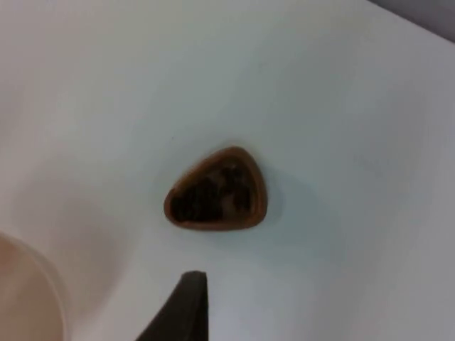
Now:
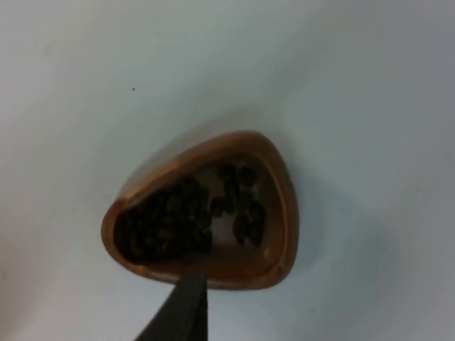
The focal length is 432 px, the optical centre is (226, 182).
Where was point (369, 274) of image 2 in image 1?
[312, 219]
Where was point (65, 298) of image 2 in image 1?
[145, 254]
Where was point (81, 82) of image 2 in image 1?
[144, 138]
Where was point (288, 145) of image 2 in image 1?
[256, 155]
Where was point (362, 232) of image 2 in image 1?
[304, 196]
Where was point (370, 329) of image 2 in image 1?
[319, 251]
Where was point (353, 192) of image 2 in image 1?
[295, 175]
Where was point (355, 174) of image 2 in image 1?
[294, 165]
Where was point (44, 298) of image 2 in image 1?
[133, 256]
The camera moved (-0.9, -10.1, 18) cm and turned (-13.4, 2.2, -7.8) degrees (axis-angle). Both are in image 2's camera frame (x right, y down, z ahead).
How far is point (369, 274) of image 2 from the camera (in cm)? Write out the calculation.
Same point in image 1: (312, 219)
Lens distortion: small
With the camera's turn undone = (312, 219) rotated by (13.4, -2.2, 7.8) degrees = (296, 128)
Parallax in y = 128 - 274 = -146 px
Pixels from centre = 128 - 182 = -54 px
Depth = (focal length * move down - pixels from centre * move ahead) / parallax = (432 * (-10.1) - (-54) * 18) / (-146) = (-4363.2 - (-972)) / (-146) = -3391.2 / (-146) = 23.2 cm
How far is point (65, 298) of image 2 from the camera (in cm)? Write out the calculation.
Same point in image 1: (145, 254)
Lens distortion: small
With the camera's turn undone = (145, 254) rotated by (13.4, -2.2, 7.8) degrees = (126, 140)
Parallax in y = 140 - 298 = -158 px
Pixels from centre = 140 - 182 = -42 px
Depth = (focal length * move down - pixels from centre * move ahead) / parallax = (432 * (-10.1) - (-42) * 18) / (-158) = (-4363.2 - (-756)) / (-158) = -3607.2 / (-158) = 22.8 cm
